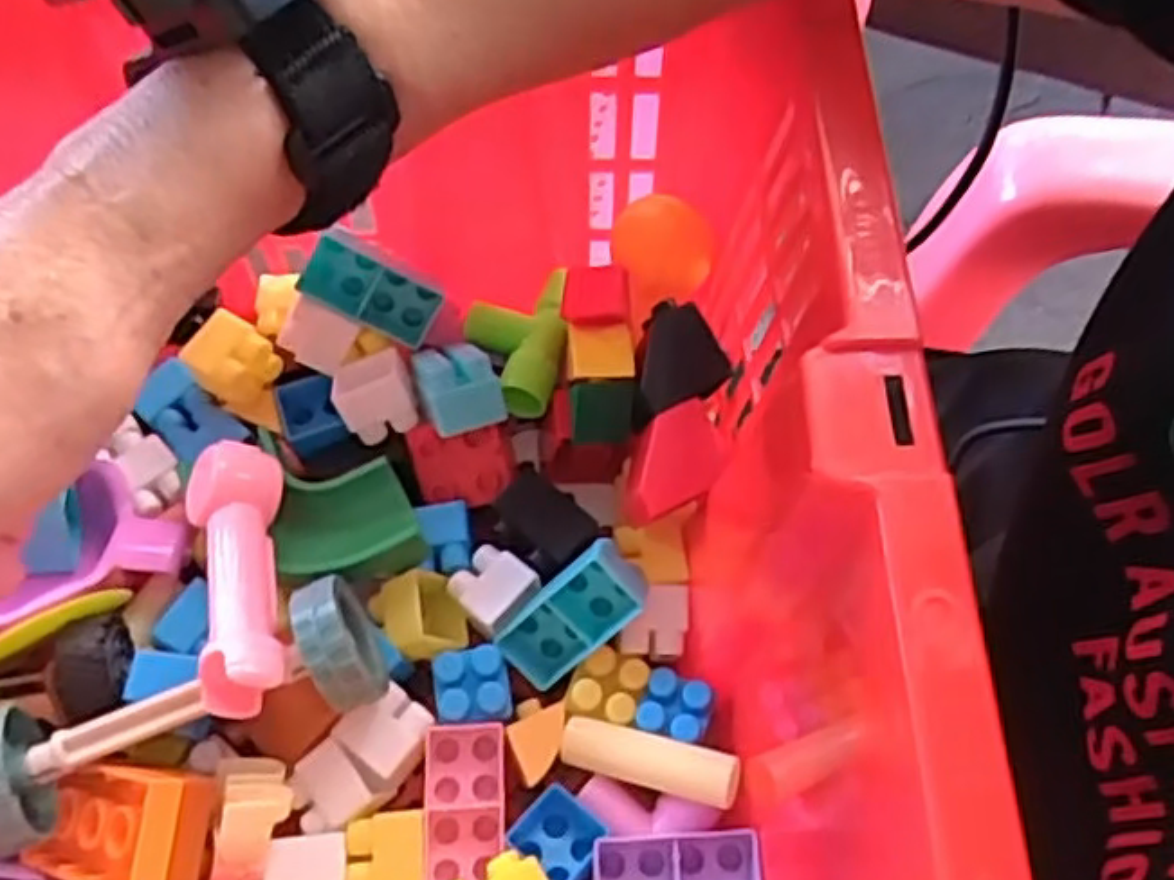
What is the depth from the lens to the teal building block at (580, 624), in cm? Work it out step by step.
Opposite edges: (513, 668), (633, 565)
True size parallel to the image plane ≈ 5.1 cm
Size in pixels = √((633 - 513)² + (668 - 565)²) = 158 px
Focal length ≈ 1080 px
Distance = focal length × true size / size in pixels = 1080 × 5.1 / 158 = 34.9 cm
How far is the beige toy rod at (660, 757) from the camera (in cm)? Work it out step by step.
Opposite edges: (561, 736), (739, 786)
True size parallel to the image plane ≈ 5.7 cm
Size in pixels = √((739 - 561)² + (786 - 736)²) = 185 px
Distance = focal length × true size / size in pixels = 1080 × 5.7 / 185 = 33.3 cm
